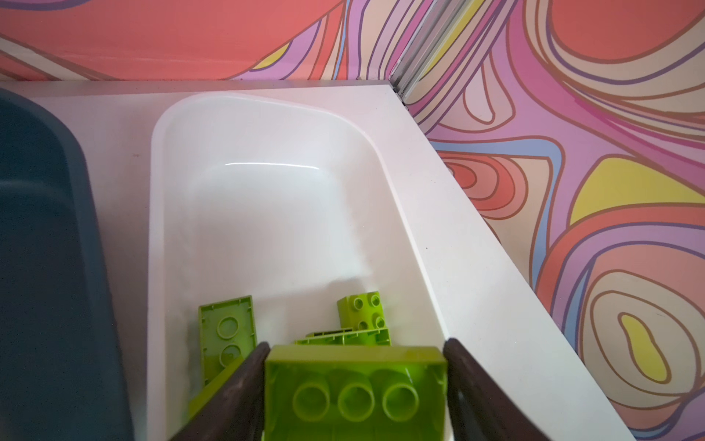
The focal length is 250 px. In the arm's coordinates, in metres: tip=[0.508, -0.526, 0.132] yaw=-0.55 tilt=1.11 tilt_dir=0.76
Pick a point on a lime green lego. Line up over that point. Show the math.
Lime green lego: pixel (354, 393)
Where the gripper would land: (352, 359)
Gap right in the image ~ -0.004 m
Gap up in the image ~ -0.011 m
Image right, in the arm's axes = (cos(yaw), sin(yaw)) = (cos(-0.55), sin(-0.55)) = (0.853, -0.523)
Image up, in the arm's axes = (-sin(yaw), cos(yaw)) = (0.523, 0.853)
Move = gap right * image right + gap up * image up = -0.004 * (0.853, -0.523) + (-0.011) * (0.523, 0.853) = (-0.009, -0.007) m
New position = tip + move = (0.508, -0.526) + (-0.009, -0.007) = (0.499, -0.533) m
Distance to move = sqrt((-0.009)**2 + (-0.007)**2) = 0.011 m
Lined up before moving (within 0.02 m)? 0.011 < 0.02, so yes
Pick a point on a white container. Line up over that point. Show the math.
White container: pixel (156, 193)
Where the gripper would land: (352, 359)
Gap right in the image ~ -0.092 m
Gap up in the image ~ 0.070 m
Image right, in the arm's axes = (cos(yaw), sin(yaw)) = (cos(-0.55), sin(-0.55)) = (0.853, -0.523)
Image up, in the arm's axes = (-sin(yaw), cos(yaw)) = (0.523, 0.853)
Move = gap right * image right + gap up * image up = -0.092 * (0.853, -0.523) + 0.070 * (0.523, 0.853) = (-0.042, 0.108) m
New position = tip + move = (0.508, -0.526) + (-0.042, 0.108) = (0.466, -0.418) m
Distance to move = sqrt((-0.042)**2 + 0.108**2) = 0.116 m
Lined up before moving (within 0.02 m)? 0.116 >= 0.02, so no
